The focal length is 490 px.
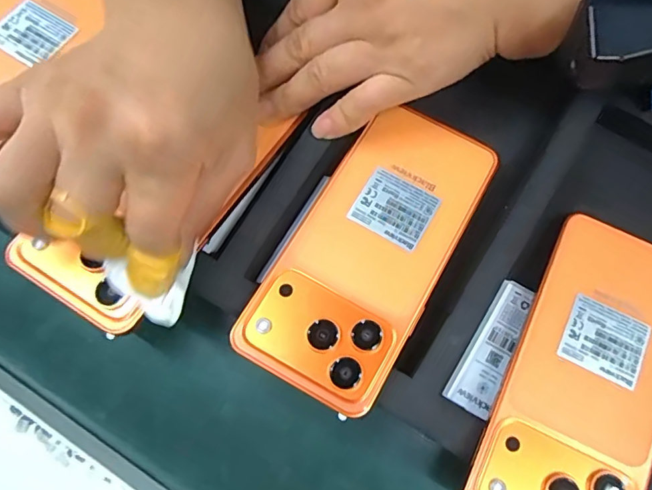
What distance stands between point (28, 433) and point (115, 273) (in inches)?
4.02

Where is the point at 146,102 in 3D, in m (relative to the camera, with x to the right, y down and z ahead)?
(-0.063, -0.051, 0.183)

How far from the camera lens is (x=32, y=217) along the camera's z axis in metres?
0.197

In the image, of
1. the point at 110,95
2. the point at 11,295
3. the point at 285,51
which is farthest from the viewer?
the point at 11,295

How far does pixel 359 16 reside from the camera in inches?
9.29

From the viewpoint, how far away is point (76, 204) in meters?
0.192

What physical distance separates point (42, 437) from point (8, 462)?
0.020 m

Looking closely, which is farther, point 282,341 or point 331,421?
point 331,421

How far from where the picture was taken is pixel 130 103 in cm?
18.2

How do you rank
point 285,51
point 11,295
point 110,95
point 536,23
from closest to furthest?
point 110,95 < point 536,23 < point 285,51 < point 11,295

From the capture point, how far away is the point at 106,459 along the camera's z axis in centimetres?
25.6

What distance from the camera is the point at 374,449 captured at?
26.4 cm

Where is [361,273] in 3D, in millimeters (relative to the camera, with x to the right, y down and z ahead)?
(19, 14, 245)

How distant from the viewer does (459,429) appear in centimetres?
23.0

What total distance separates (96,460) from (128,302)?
0.283ft

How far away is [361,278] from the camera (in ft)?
0.802

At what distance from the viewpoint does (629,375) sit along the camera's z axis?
22.5 centimetres

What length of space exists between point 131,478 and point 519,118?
28.4 centimetres

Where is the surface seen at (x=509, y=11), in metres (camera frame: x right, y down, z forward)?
(0.086, -0.109, 0.227)

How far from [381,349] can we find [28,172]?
161 millimetres

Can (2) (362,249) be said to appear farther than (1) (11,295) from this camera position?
No

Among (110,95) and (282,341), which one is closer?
(110,95)

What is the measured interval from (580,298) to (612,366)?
3.6 cm
